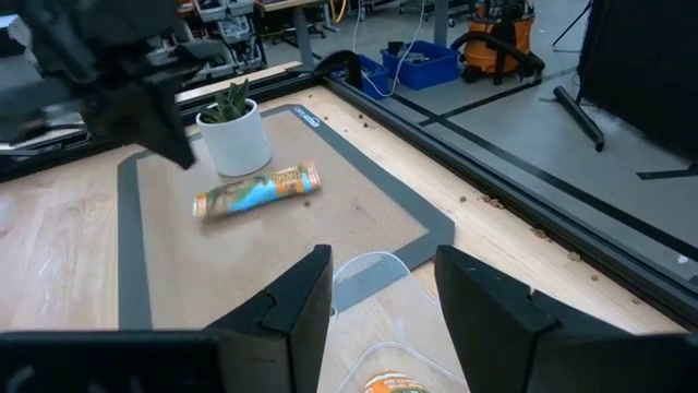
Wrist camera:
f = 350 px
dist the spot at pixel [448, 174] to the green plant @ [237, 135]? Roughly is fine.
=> approx. 25cm
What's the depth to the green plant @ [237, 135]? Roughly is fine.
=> approx. 42cm
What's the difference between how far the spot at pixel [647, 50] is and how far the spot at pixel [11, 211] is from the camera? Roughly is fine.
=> approx. 132cm
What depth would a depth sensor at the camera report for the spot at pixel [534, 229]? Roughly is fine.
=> approx. 32cm
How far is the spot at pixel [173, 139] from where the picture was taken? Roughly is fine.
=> approx. 31cm
